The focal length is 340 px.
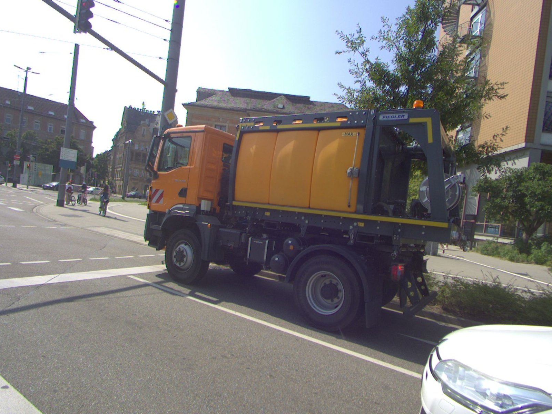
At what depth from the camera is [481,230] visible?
29.2 metres

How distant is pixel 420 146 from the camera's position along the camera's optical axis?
596 cm

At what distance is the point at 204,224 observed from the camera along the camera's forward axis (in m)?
6.16

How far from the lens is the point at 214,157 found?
266 inches

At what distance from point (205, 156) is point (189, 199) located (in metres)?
0.85

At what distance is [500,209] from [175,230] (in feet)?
75.2

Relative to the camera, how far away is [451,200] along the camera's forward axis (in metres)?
4.32

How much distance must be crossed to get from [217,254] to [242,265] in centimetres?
204

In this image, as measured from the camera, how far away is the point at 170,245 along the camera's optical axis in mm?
8031

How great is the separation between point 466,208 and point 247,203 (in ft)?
10.5

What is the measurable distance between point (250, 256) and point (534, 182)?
2077cm

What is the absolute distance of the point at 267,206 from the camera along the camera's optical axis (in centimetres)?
549

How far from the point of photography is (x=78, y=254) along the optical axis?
7880 millimetres

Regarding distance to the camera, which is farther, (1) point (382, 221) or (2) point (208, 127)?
(2) point (208, 127)

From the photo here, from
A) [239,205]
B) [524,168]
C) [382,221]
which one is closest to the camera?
[382,221]

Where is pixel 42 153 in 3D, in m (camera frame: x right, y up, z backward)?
(-48.63, 10.79, -71.02)

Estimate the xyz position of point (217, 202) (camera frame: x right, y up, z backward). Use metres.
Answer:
(-1.19, 0.08, -6.89)

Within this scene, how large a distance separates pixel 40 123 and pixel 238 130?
91.1m

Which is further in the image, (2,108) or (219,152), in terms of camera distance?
(2,108)

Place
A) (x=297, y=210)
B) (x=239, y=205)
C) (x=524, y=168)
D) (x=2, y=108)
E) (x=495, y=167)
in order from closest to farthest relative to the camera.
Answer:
(x=297, y=210), (x=239, y=205), (x=495, y=167), (x=524, y=168), (x=2, y=108)

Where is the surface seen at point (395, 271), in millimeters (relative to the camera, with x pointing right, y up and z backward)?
(1554, -810, -4414)

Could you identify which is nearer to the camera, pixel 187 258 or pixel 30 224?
pixel 187 258

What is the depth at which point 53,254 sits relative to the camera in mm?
7558
